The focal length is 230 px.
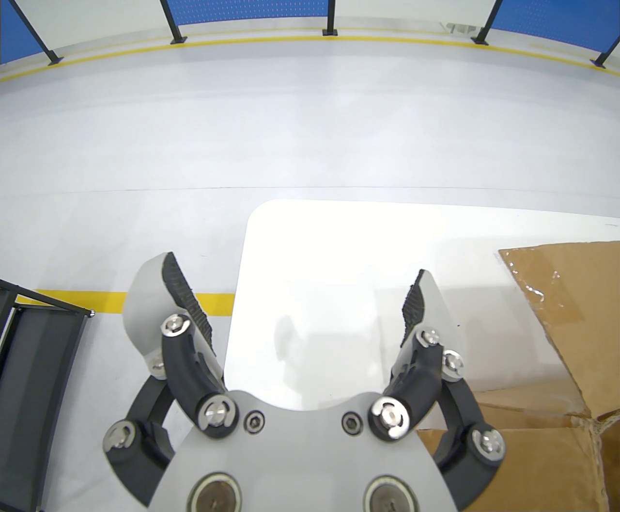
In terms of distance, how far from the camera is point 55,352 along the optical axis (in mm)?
866

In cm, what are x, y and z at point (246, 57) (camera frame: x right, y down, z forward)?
(-45.4, -168.0, 184.8)

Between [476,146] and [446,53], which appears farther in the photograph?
[446,53]

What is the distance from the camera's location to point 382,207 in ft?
1.200

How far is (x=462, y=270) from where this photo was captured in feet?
1.051

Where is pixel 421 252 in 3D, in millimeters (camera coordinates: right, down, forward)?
(174, -12, 333)

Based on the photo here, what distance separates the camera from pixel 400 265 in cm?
32.4

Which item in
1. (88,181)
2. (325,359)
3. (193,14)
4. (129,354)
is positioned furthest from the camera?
(193,14)

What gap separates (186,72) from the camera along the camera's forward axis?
1.784 metres

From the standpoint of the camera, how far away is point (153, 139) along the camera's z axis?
4.724 feet

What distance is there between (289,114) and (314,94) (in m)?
0.277

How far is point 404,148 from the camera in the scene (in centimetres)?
137.3

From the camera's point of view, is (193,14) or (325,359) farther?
(193,14)

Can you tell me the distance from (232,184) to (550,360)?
1.336 m

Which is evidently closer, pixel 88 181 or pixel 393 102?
pixel 88 181

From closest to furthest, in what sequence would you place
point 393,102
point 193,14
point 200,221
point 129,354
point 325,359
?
point 325,359 < point 129,354 < point 200,221 < point 393,102 < point 193,14

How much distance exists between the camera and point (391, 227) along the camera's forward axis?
35.1 cm

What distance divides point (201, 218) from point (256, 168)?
428 mm

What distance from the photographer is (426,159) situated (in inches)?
52.42

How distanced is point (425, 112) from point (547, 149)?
82.7 cm

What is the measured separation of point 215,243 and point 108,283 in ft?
1.698

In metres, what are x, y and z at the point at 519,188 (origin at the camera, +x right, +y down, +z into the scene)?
(1.238, -0.405, 1.241)

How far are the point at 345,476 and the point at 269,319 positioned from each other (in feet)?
0.826
